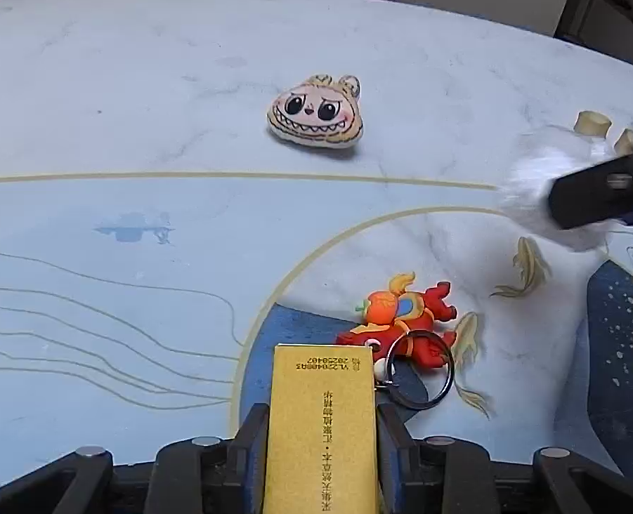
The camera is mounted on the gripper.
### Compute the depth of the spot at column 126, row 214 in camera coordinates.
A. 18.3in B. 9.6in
B.

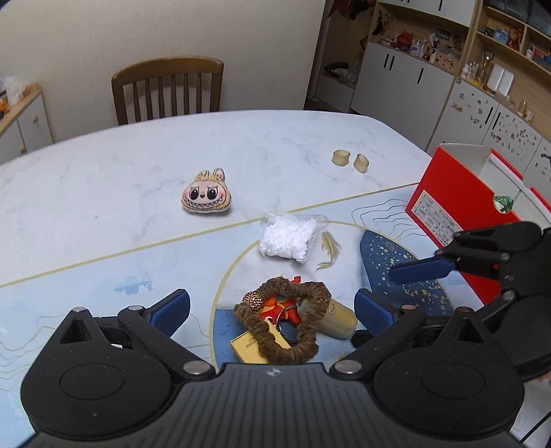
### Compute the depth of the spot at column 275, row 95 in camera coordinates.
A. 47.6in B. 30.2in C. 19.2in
A.

